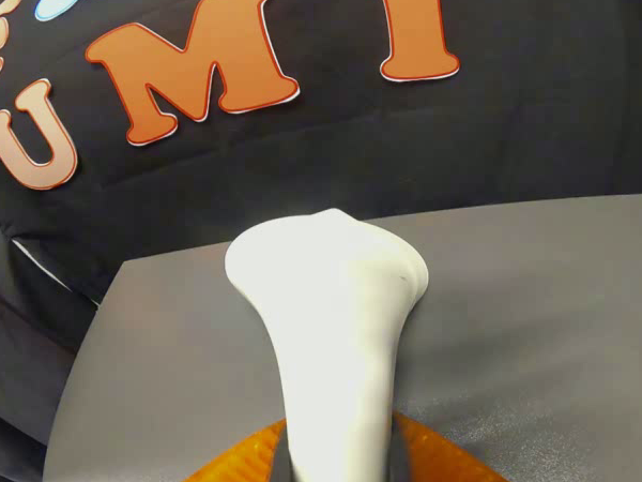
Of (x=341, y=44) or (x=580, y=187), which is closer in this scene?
(x=341, y=44)

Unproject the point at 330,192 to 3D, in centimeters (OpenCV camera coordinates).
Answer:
(2.0, -13.2, 80.6)

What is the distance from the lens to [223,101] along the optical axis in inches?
24.21

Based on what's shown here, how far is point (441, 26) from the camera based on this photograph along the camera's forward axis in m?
0.57

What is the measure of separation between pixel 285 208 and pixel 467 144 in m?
0.48

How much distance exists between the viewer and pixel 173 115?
61.1cm

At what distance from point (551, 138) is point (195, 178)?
91.0 cm

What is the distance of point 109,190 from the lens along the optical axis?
712mm

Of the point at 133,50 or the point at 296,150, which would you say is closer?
the point at 133,50

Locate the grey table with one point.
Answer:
(589, 332)

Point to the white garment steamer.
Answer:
(332, 356)

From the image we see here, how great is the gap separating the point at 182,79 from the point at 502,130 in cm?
74.4

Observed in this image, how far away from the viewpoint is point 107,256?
0.85 m

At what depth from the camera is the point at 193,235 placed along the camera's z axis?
82.5cm

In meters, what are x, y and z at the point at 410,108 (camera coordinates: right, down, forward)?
(0.194, -0.346, 0.704)

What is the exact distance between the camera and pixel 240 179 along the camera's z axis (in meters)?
0.75

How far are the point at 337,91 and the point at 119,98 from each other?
456 mm

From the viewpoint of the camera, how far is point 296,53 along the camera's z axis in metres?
0.58
